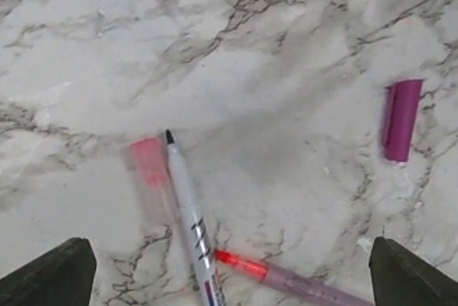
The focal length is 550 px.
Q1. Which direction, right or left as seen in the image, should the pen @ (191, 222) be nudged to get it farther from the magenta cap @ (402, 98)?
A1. left

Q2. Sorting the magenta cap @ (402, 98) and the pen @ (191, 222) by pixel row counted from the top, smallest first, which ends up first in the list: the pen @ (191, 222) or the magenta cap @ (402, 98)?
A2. the magenta cap

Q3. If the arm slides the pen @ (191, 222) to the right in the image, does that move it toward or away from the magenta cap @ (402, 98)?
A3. toward

